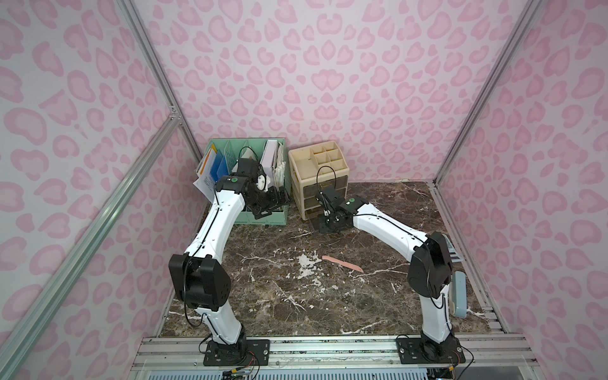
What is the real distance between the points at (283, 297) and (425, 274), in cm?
54.2
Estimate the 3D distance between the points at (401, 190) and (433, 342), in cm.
72.0
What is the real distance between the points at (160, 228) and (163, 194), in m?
0.126
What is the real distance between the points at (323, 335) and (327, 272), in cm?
21.8
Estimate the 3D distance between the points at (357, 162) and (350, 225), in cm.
60.7
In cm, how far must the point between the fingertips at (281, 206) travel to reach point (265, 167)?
20.0
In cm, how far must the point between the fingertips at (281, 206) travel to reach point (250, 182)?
24.4
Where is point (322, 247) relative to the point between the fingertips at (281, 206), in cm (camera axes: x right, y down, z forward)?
15.4, 17.3, 14.6
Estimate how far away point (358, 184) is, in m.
1.242
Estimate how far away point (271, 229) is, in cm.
105.8
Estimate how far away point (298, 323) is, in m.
0.808
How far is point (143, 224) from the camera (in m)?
0.795
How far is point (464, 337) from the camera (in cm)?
78.4
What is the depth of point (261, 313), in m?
0.835
